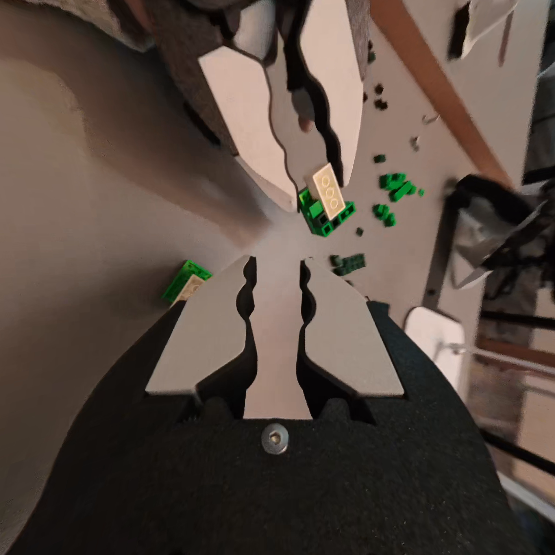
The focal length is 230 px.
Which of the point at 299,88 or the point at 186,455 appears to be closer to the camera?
the point at 186,455

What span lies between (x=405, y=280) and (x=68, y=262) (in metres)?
0.348

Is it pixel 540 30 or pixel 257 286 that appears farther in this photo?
pixel 540 30

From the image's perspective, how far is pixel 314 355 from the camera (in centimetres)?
7.2

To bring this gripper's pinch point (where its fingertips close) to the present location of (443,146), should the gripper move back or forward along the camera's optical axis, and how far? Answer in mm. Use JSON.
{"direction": "forward", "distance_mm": 215}

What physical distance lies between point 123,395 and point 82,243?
12.8cm

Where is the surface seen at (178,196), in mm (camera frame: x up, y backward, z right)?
(60, -172, -73)

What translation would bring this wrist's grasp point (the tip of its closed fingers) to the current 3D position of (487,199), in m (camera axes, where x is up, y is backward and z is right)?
(0.100, -0.183, 0.294)

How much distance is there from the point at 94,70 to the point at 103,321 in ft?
0.518

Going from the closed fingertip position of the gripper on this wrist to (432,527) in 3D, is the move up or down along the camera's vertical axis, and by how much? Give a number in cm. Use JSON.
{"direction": "down", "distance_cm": 5.1}

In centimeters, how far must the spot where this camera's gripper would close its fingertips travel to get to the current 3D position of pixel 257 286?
6.7

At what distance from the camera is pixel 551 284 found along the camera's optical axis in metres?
1.708

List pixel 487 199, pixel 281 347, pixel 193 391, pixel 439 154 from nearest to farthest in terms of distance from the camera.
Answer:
pixel 193 391, pixel 281 347, pixel 487 199, pixel 439 154

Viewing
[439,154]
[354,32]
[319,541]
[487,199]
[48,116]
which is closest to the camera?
[319,541]

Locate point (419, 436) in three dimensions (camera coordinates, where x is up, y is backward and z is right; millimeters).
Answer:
(-36, -54, 33)

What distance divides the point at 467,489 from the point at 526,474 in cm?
400.8

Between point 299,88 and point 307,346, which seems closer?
point 307,346

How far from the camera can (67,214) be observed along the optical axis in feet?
0.460

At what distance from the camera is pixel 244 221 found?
198mm

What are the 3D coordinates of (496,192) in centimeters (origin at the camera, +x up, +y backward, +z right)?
(11.7, -32.0, 30.1)

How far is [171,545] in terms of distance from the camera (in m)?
0.037

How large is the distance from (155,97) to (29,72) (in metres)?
0.063

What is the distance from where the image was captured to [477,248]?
1.158ft

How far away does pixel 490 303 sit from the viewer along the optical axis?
2147mm

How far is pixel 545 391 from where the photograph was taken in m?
2.443

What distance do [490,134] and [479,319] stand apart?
2.228 meters

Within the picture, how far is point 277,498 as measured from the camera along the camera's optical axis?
1.63 inches
